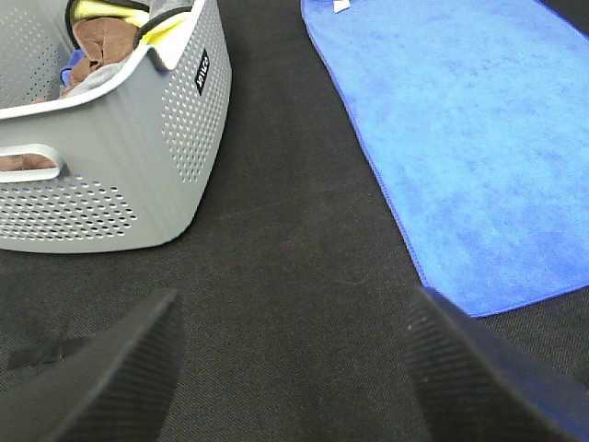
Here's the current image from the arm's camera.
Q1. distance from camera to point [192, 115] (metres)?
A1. 0.457m.

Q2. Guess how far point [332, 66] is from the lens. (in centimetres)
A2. 62.4cm.

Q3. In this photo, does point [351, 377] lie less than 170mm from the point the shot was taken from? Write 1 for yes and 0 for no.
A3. 0

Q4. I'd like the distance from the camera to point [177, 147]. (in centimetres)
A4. 42.3cm.

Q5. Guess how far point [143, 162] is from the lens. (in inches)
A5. 14.9in.

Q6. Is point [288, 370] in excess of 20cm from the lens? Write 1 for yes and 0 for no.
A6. 1

